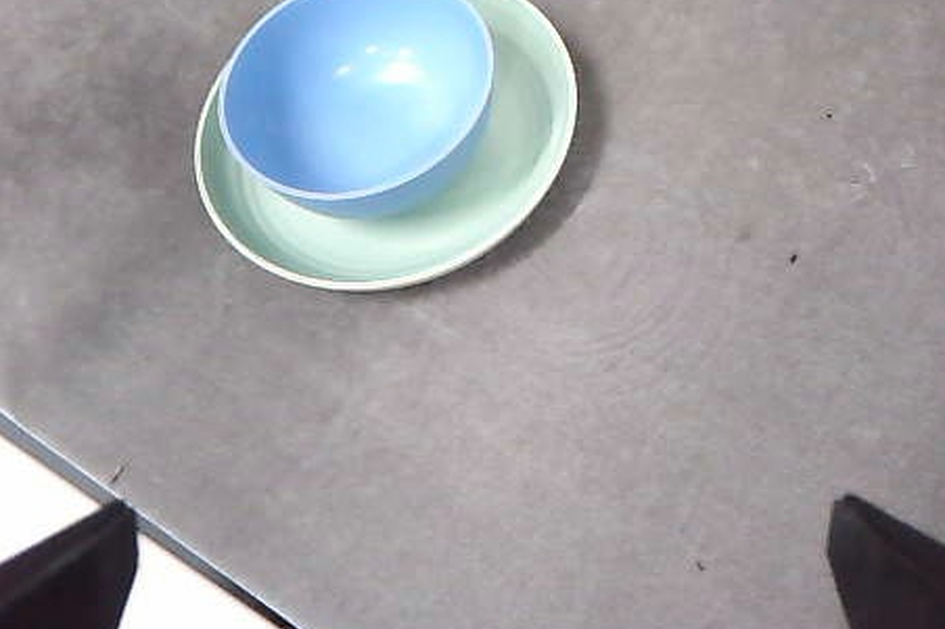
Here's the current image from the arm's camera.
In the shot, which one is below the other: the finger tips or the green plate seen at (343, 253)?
the finger tips
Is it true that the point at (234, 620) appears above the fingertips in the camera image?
no
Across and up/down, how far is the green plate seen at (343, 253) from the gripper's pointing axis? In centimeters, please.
left by 6.9 centimeters, down by 7.5 centimeters
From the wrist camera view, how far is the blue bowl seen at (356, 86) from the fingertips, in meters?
0.408 meters
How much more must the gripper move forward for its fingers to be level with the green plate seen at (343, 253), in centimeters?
34.1 centimeters
